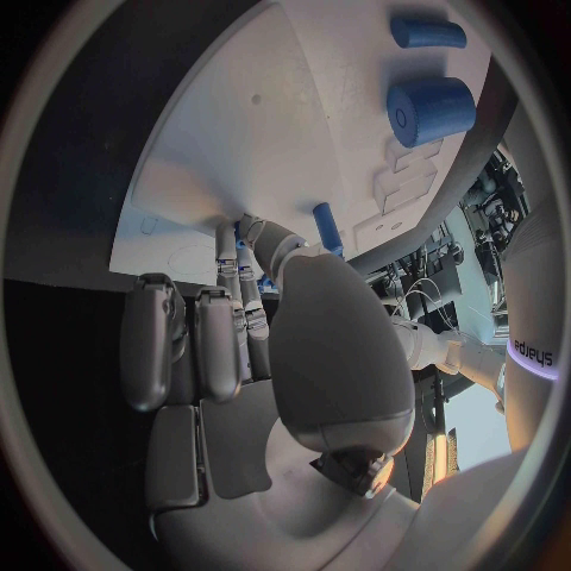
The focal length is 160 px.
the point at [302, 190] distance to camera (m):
0.128
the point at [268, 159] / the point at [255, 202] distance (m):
0.035
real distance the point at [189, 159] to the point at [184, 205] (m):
0.033
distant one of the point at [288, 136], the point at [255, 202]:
point at [255, 202]
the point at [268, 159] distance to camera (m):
0.093
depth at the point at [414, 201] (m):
0.172
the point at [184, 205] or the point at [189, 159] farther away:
point at [184, 205]
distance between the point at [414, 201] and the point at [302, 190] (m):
0.182
